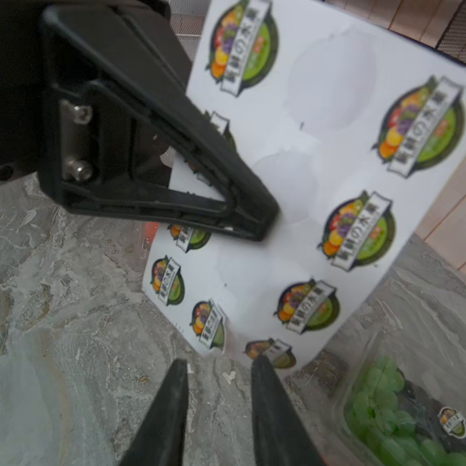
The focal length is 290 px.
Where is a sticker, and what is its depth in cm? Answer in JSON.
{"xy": [360, 226], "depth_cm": 8.7}
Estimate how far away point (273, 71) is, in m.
0.084
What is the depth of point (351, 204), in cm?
8.6
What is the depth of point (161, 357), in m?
0.314
